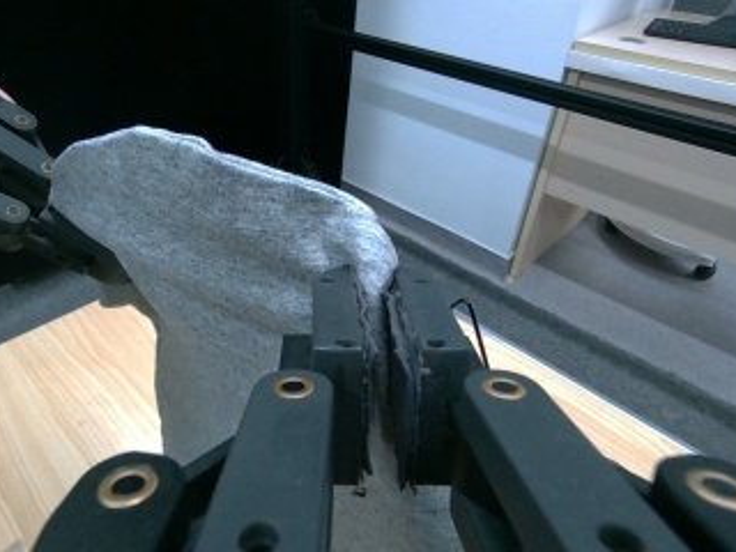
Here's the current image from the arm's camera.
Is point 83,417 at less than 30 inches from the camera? yes
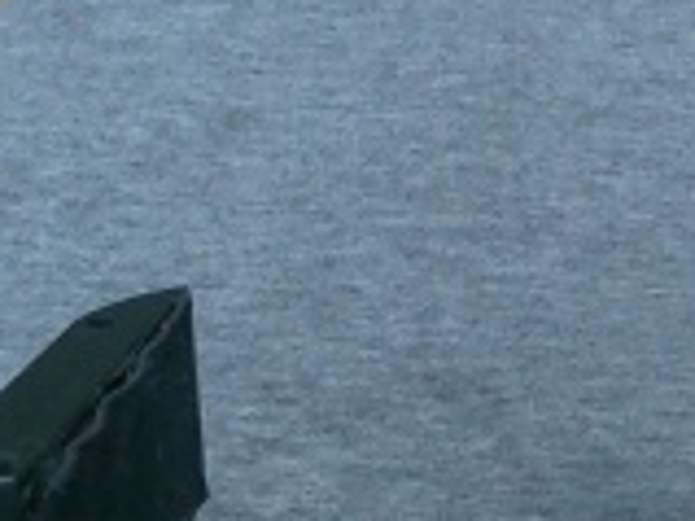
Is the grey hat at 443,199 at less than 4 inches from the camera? no
